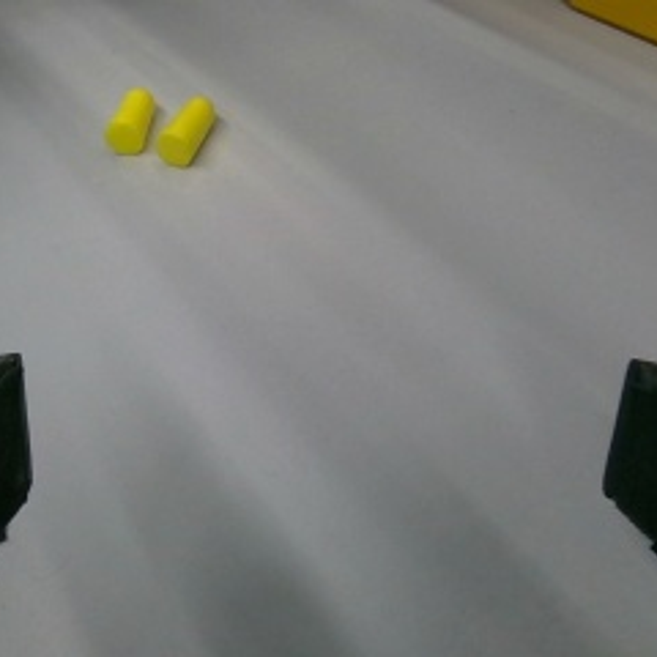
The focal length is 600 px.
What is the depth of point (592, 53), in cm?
19.6
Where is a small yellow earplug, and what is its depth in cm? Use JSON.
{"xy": [182, 135], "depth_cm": 18.4}
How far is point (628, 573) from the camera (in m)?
0.111
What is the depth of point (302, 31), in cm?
22.4
